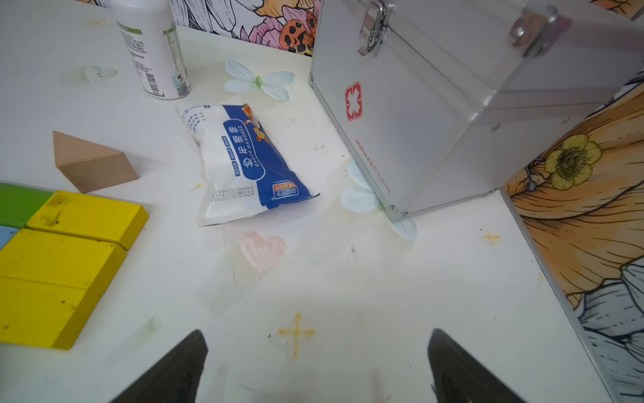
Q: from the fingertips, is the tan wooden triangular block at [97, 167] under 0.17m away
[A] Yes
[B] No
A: B
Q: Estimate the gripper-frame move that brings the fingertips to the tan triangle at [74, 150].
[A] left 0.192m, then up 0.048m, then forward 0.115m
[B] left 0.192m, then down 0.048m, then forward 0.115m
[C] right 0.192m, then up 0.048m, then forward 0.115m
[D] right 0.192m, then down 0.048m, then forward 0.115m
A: A
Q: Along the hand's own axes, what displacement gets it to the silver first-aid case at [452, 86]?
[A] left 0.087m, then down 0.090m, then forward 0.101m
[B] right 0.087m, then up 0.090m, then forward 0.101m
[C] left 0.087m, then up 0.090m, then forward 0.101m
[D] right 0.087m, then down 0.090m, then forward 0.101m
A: B
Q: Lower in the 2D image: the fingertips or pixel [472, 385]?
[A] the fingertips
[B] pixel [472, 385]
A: B
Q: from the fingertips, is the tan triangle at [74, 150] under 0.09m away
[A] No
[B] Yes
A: A
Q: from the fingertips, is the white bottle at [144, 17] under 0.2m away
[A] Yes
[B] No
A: B
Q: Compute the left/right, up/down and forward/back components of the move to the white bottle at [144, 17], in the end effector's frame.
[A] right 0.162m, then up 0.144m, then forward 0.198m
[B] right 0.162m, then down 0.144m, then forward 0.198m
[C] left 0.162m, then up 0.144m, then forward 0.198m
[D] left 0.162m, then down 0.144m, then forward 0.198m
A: C
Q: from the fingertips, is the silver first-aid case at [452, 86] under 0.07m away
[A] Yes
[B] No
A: B
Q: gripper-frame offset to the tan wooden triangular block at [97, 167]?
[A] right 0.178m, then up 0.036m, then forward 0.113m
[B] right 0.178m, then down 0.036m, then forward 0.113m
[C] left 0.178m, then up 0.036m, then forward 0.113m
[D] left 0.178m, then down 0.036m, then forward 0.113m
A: C
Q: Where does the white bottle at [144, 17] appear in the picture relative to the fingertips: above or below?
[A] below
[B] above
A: B
